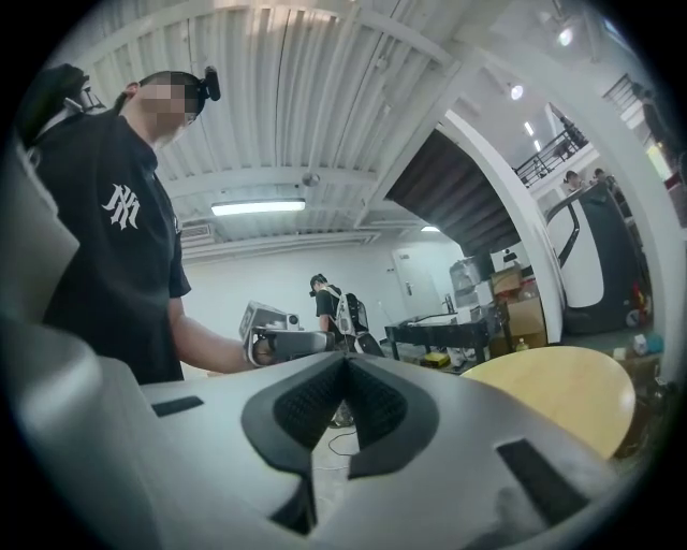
**Question:** Estimate the distance from the camera to point <354, 268>.
**Answer:** 3.39 m

**Question:** Which has more distance from the camera: point <432, 289> or point <389, 148>?
**Answer:** Point <432, 289>

**Question:** Which sits in front relative to the camera, point <282, 259> or point <366, 139>?
**Answer:** Point <366, 139>

**Question:** Is point <282, 245> farther from the camera than point <250, 173>, or is it the other way around?
**Answer:** Point <282, 245>

**Question:** Work out how far point <366, 139> is from point <389, 148>.
**Answer:** 0.32 m

